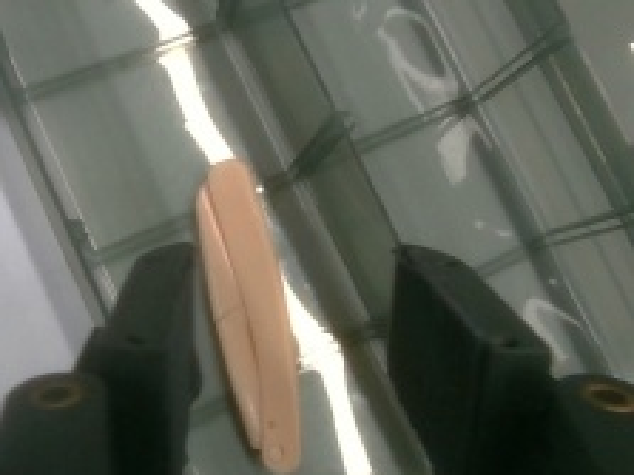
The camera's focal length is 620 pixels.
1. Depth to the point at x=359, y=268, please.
6.6 inches
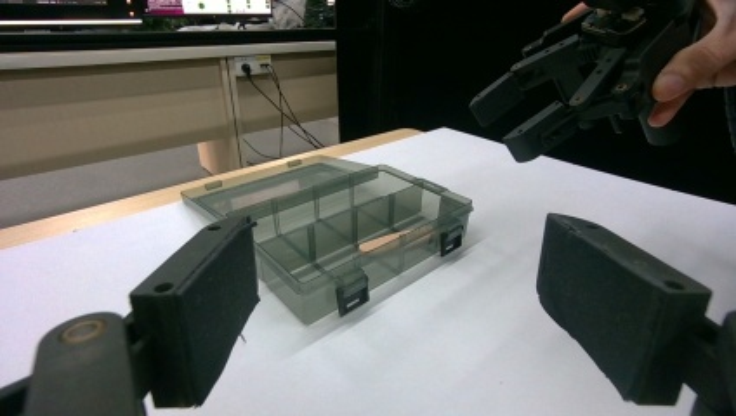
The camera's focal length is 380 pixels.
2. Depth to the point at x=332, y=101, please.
53.8 inches
